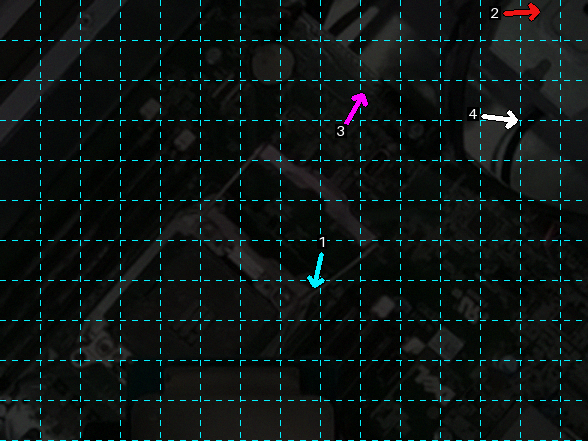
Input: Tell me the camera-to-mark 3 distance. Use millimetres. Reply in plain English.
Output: Roughly 349 mm.
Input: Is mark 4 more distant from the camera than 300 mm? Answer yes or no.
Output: Yes.
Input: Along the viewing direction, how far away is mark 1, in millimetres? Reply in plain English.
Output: Looks like 345 mm.
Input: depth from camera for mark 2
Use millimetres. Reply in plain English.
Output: I'd say 273 mm.
